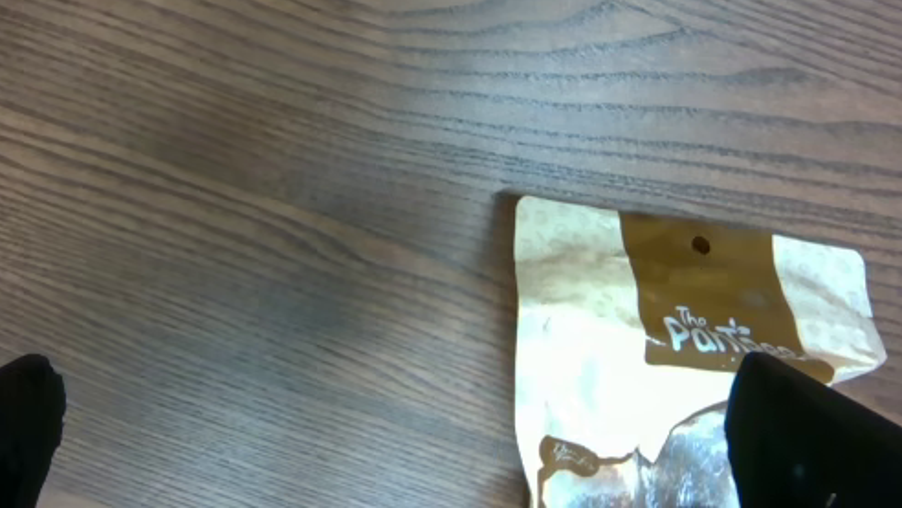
Which direction, left or right, aligns the end effector with the brown-and-white snack bag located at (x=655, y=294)?
a: left
b: right
Answer: b
how much further forward from the jaw tips to the brown-and-white snack bag
a: 3.3 inches
b: 4.9 inches
Answer: b
